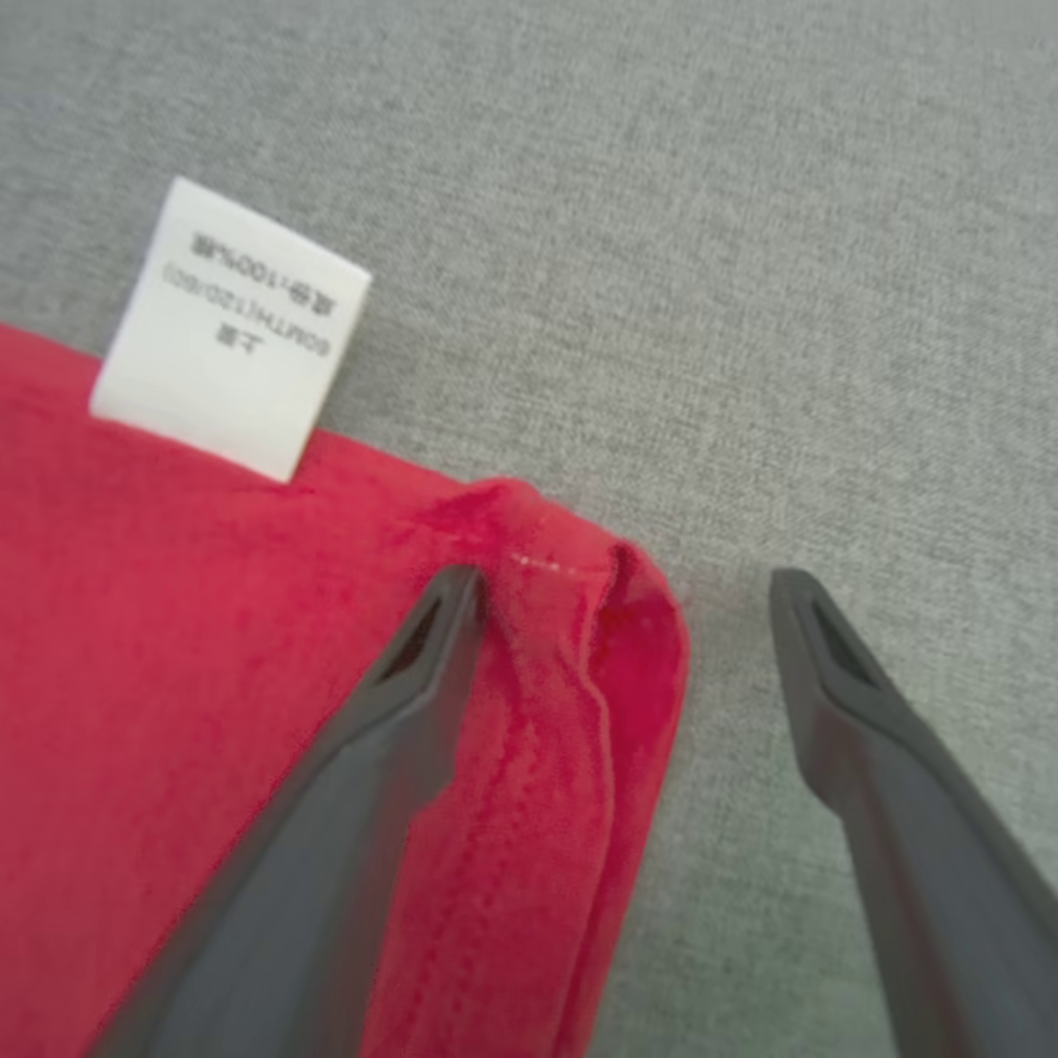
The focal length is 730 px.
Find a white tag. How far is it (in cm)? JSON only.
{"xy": [216, 376], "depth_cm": 9.6}
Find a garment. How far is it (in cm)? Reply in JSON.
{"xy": [27, 629], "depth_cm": 9.3}
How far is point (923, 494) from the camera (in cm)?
11.9
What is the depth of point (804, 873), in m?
0.10
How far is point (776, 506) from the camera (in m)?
0.11
